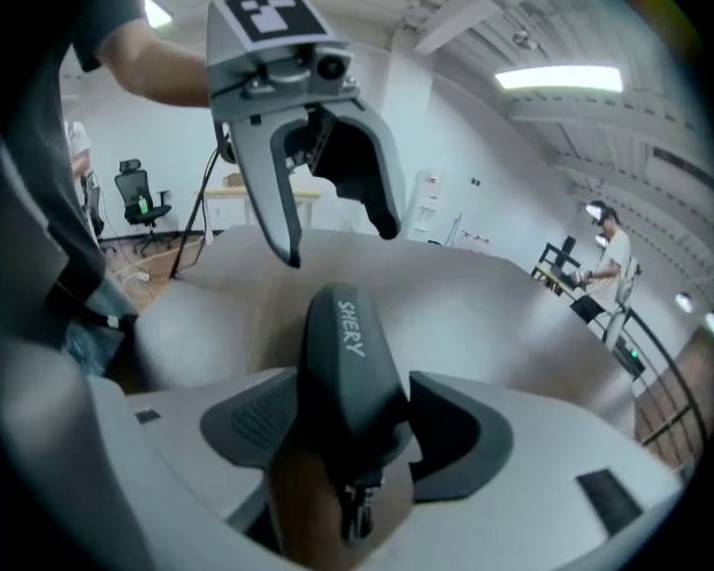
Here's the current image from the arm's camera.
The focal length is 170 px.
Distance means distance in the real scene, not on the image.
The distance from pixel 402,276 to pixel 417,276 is 4 centimetres.
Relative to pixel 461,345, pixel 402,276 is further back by 13 centimetres.
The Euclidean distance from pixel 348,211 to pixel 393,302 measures 232 centimetres.
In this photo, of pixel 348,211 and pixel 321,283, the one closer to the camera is pixel 321,283.
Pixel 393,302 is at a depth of 27 centimetres.
